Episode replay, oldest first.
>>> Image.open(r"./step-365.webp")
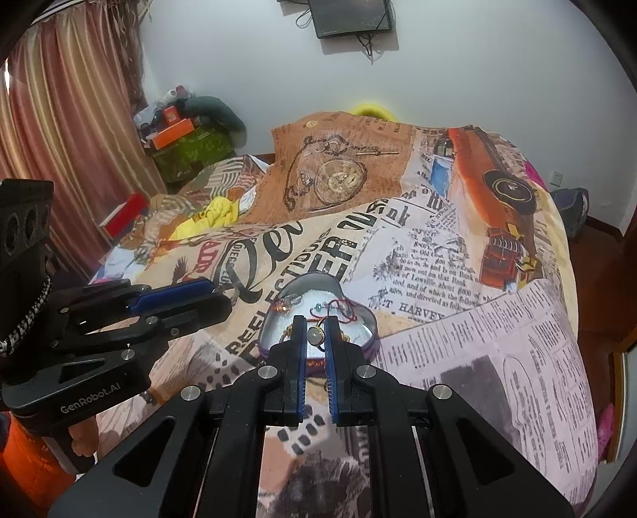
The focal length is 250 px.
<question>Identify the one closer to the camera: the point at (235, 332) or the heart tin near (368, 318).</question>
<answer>The heart tin near (368, 318).</answer>
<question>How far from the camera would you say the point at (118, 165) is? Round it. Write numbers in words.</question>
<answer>One hundred twenty-eight centimetres.</answer>
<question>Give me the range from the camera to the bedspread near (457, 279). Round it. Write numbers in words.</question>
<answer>Twenty-four centimetres.</answer>
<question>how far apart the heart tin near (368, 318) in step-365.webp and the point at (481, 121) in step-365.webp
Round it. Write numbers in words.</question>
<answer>One hundred thirty-nine centimetres.</answer>
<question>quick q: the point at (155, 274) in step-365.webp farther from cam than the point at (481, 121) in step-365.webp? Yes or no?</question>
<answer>No.</answer>
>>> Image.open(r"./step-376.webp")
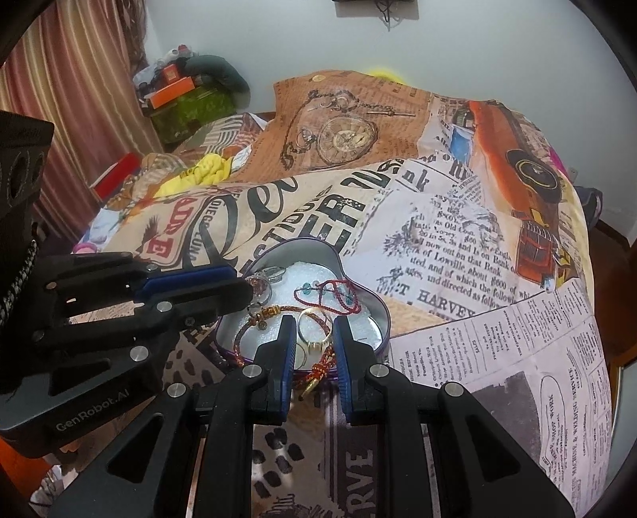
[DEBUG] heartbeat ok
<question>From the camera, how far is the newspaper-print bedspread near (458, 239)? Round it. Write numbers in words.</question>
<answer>Nineteen centimetres.</answer>
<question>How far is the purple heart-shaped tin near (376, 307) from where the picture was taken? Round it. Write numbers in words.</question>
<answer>Fourteen centimetres.</answer>
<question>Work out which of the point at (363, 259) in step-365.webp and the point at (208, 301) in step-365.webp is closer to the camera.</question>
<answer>The point at (208, 301) in step-365.webp.</answer>
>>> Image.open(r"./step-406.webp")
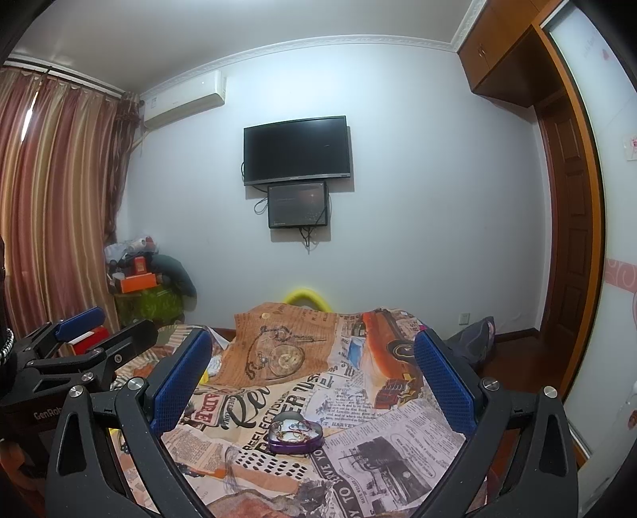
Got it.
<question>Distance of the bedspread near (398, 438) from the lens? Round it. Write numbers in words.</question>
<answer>Thirty-four centimetres.</answer>
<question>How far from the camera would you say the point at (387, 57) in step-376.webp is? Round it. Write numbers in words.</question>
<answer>Eighty-seven centimetres.</answer>
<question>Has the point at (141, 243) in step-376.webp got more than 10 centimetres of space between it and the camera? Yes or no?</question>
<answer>Yes.</answer>
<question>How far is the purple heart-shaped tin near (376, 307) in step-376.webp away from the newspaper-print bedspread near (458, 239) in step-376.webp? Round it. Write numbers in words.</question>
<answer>Eleven centimetres.</answer>
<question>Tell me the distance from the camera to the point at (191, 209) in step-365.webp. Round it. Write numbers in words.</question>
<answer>Ninety centimetres.</answer>
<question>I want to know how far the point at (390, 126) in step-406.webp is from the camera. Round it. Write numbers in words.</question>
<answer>One hundred forty-six centimetres.</answer>
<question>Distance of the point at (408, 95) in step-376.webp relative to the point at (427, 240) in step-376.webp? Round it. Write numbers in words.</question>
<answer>Fifty-six centimetres.</answer>
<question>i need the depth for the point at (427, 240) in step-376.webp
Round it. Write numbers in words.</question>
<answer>Twenty centimetres.</answer>
